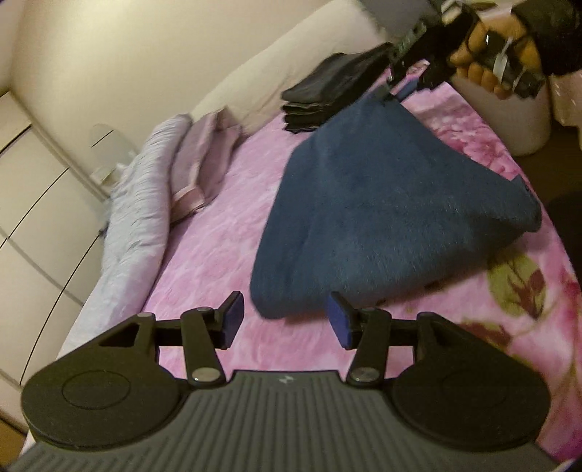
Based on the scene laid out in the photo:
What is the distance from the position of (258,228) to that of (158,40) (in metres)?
1.188

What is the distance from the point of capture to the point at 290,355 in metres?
0.266

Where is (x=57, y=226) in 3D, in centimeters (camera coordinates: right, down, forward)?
(-164.2, -7.5, 138.2)

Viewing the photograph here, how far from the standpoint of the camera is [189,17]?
0.863 m

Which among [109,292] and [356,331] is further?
[109,292]

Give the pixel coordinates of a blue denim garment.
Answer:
(382,214)

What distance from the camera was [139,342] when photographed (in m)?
0.073

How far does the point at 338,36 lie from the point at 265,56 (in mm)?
305

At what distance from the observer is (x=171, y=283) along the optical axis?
640 mm

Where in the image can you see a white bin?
(509, 113)

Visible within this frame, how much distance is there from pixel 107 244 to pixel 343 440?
1.270 meters

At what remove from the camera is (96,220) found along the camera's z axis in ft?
5.400

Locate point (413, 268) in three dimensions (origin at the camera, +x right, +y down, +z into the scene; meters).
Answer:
(0.095, 0.025, 0.195)

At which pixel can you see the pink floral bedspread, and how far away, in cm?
(225, 232), 61.7 cm

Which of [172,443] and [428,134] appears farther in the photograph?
[428,134]

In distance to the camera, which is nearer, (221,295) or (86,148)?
(221,295)

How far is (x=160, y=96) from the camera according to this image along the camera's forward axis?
1179 mm

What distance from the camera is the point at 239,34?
92.4cm

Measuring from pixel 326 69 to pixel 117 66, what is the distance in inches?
47.04

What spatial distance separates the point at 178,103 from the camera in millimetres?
1203
